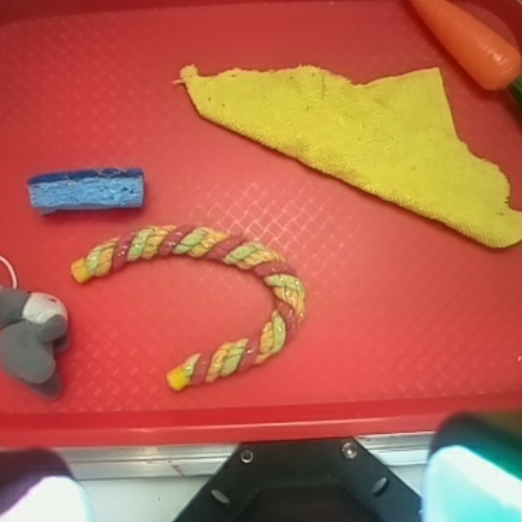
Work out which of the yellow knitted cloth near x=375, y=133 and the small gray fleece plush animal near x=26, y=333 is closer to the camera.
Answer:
The small gray fleece plush animal is the nearer one.
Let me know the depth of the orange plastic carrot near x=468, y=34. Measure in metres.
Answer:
About 0.292 metres.
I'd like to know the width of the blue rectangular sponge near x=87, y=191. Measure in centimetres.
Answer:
About 2.3 centimetres across.
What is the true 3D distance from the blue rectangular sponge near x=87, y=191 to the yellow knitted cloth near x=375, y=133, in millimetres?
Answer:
Just about 181 millimetres.
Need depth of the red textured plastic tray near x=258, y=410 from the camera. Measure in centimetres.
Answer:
Somewhere near 28.8 centimetres.
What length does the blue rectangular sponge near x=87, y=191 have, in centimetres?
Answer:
I'd put the blue rectangular sponge near x=87, y=191 at 6.8 centimetres.
